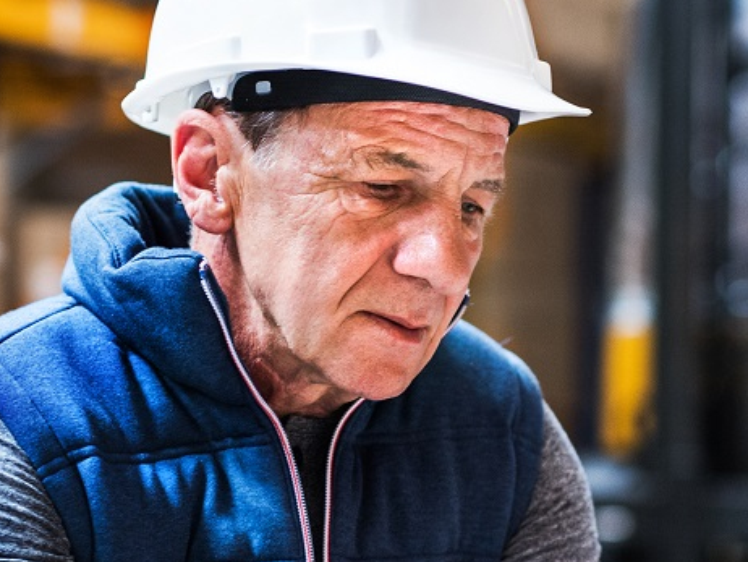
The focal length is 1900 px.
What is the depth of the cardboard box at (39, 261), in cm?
732.4
